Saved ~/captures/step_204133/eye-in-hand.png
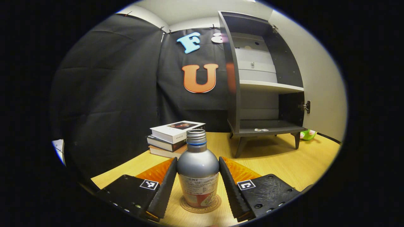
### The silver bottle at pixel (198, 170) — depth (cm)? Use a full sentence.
The distance between the lens and the silver bottle at pixel (198, 170) is 10.0 cm.

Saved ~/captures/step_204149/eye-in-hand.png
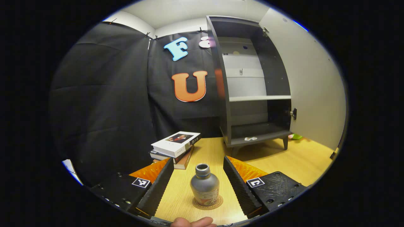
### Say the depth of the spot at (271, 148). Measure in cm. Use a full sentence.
From the lens, the spot at (271, 148) is about 44.4 cm away.

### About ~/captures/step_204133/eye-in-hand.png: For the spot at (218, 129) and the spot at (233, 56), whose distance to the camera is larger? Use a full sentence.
Between the spot at (218, 129) and the spot at (233, 56), the object deeper in the scene is the spot at (218, 129).

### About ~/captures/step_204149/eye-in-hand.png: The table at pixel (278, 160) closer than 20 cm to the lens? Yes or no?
No

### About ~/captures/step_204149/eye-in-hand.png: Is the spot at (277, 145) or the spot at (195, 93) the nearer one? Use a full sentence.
Looking at the spot at (277, 145) and the spot at (195, 93), what sits nearer the lens is the spot at (277, 145).

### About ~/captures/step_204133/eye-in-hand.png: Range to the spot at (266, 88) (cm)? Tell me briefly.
The depth at the spot at (266, 88) is 33.7 cm.

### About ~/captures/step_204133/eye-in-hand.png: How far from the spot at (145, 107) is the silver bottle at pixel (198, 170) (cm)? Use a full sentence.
The silver bottle at pixel (198, 170) and the spot at (145, 107) are 76.3 cm apart.

